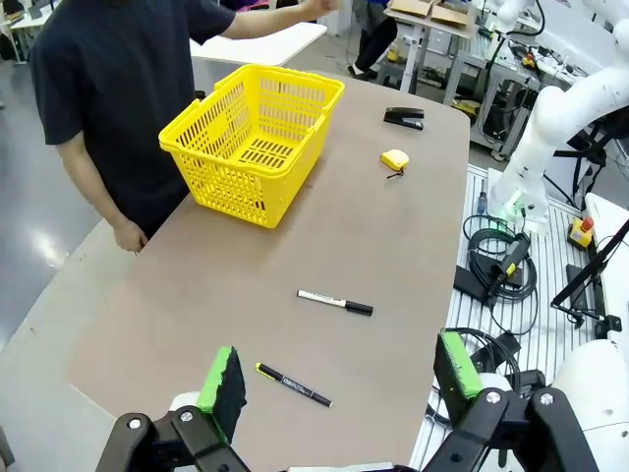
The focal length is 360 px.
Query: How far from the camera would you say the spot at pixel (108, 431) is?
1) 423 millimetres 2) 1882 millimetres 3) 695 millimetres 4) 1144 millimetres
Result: 4)
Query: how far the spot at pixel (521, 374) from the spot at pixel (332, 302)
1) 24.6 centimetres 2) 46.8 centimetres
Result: 2)
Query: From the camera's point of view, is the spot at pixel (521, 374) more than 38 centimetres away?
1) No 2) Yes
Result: 2)
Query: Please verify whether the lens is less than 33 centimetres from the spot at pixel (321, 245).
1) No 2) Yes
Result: 1)
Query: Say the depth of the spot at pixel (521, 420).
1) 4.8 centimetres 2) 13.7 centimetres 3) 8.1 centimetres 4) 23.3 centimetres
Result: 3)
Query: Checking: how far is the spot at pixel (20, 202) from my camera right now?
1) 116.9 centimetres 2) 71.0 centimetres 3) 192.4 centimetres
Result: 3)
